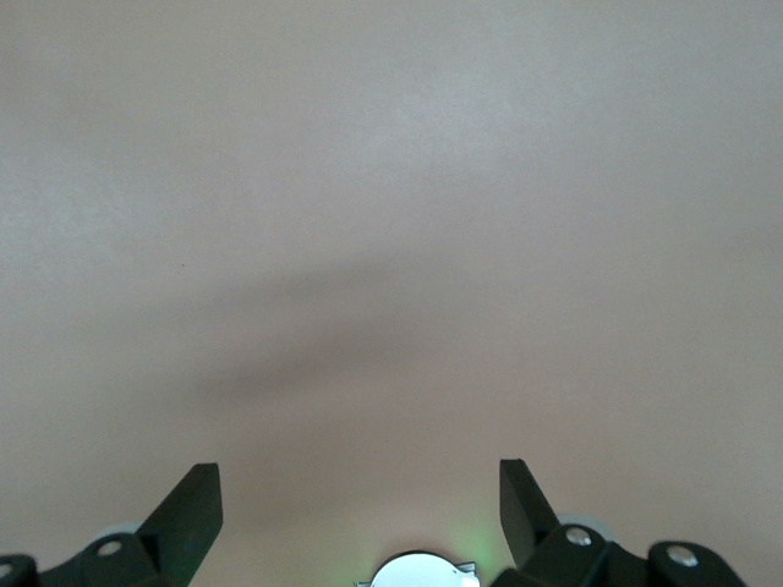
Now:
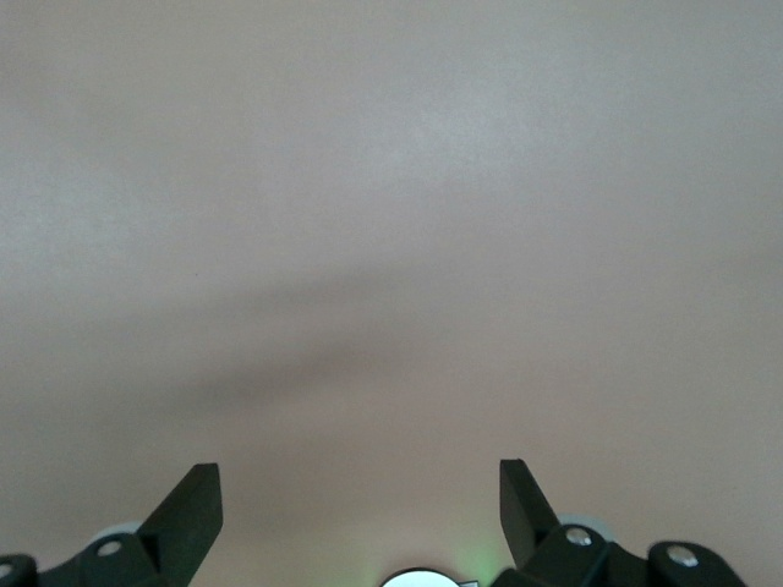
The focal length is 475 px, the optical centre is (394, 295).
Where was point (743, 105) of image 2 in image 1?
[730, 77]
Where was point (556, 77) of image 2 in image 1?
[539, 54]
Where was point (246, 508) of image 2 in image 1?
[243, 496]
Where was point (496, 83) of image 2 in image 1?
[478, 62]
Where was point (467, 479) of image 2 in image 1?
[462, 462]
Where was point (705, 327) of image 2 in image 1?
[696, 303]
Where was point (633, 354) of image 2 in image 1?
[624, 332]
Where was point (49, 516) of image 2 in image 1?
[48, 510]
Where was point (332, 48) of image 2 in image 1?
[310, 30]
